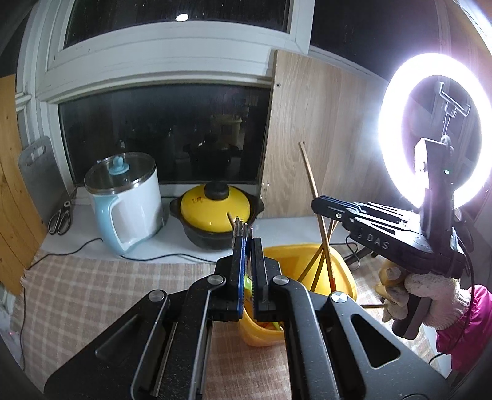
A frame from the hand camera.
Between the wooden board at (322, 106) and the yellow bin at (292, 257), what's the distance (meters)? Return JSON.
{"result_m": 0.339}
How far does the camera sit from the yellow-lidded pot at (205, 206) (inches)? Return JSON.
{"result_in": 13.8}
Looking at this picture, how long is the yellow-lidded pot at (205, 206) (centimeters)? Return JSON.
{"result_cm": 14.2}
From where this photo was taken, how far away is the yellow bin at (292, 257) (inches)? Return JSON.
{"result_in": 9.6}
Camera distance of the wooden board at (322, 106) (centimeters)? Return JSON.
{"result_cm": 38.0}
